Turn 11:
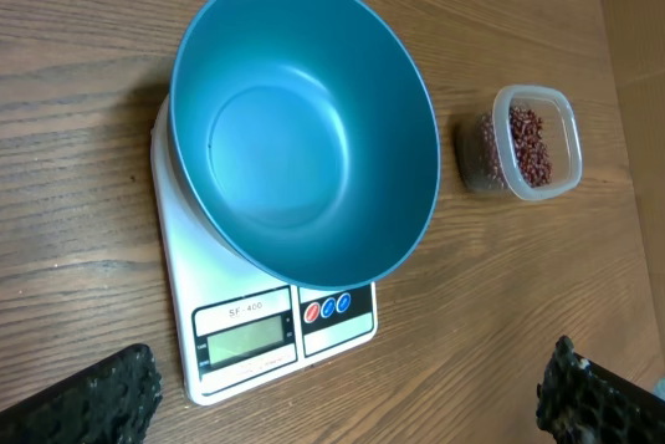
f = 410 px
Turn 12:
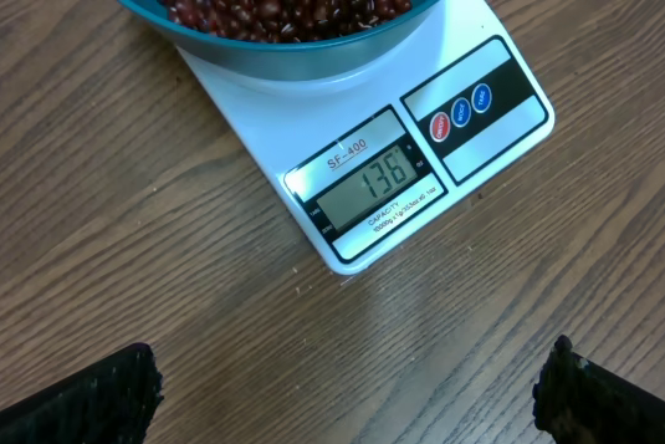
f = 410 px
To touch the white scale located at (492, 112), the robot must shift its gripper 2.9 in right, 1.2 in up and 6.0 in forward.
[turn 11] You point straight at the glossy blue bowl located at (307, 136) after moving 1.3 in left and 0.2 in up.
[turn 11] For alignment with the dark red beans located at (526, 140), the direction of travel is right.
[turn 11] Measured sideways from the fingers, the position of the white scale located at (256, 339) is 2.6 in left.
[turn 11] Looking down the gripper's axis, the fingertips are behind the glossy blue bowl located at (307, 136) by 8.0 in.
